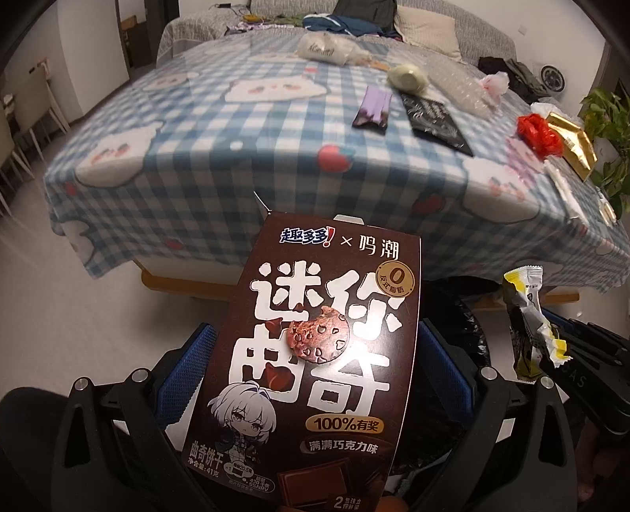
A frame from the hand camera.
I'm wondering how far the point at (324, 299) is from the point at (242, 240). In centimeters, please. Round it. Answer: about 15 cm
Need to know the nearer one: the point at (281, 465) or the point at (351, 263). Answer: the point at (281, 465)
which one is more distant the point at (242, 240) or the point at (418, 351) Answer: the point at (242, 240)
